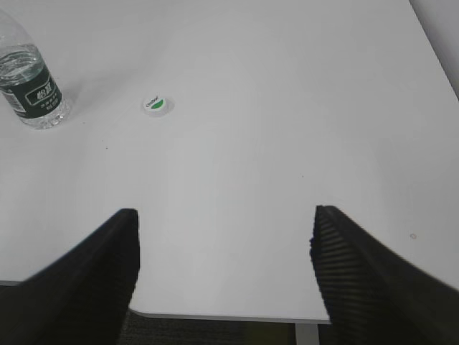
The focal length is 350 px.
Q: In this image, is the bottle less than 90 centimetres from the tips of the fingers?
1. Yes
2. No
A: 1
